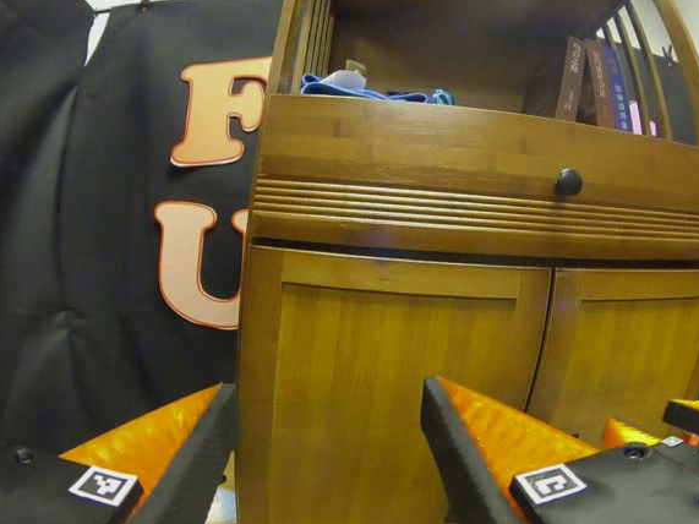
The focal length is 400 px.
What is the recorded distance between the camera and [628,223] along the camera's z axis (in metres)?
0.31

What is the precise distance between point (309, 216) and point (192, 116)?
730 mm

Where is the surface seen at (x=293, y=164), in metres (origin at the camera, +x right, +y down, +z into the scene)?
(-0.049, -0.096, 0.328)

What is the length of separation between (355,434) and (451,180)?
0.907ft

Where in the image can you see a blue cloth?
[361, 91]

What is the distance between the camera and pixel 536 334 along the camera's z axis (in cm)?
32.4

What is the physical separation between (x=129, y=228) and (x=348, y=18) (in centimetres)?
78.0

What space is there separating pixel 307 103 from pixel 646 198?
0.36 m

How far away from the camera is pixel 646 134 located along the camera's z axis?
0.47m

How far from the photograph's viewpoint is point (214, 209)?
856mm

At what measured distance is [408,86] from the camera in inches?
27.19

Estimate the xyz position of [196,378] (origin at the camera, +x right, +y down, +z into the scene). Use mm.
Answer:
(-389, 358, 928)

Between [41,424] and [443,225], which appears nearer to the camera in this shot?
[443,225]

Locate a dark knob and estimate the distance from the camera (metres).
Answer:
(569, 183), 0.296 metres

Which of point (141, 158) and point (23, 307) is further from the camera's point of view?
point (141, 158)

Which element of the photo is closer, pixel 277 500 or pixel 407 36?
pixel 277 500

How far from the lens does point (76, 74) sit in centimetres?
78.9

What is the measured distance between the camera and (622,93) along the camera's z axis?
0.50 m

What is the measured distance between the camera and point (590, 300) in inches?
12.45
